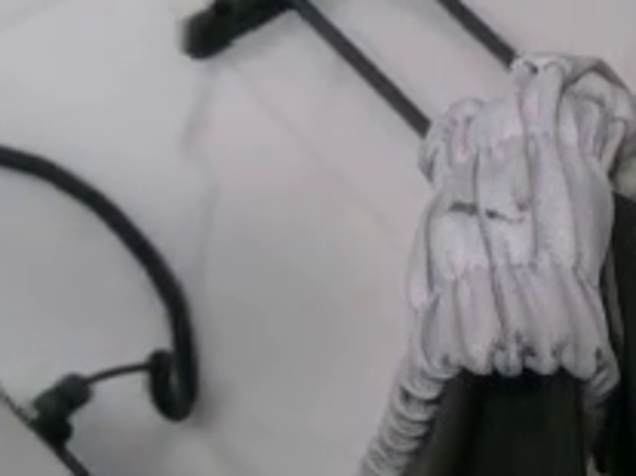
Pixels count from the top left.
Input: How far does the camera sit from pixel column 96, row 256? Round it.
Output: Estimated at 106 cm.
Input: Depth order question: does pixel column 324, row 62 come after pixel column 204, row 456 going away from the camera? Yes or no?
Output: Yes
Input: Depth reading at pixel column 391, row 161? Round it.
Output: The depth is 111 cm.
